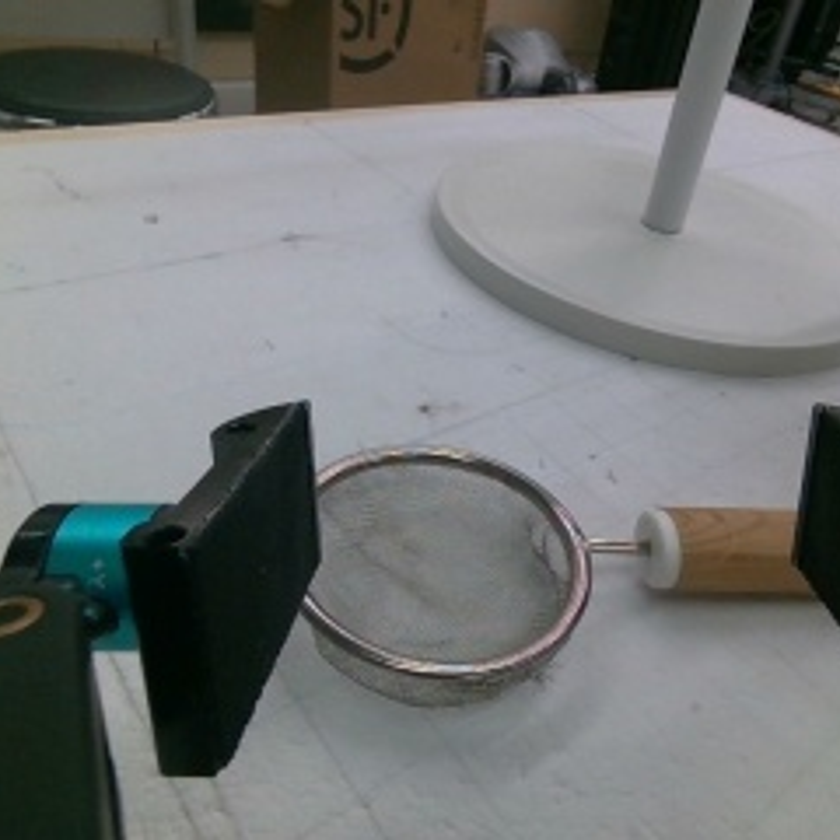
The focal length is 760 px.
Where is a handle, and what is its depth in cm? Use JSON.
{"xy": [715, 547], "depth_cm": 18.3}
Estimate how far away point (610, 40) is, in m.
2.971
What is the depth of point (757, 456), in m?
0.243
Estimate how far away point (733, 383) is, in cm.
27.5
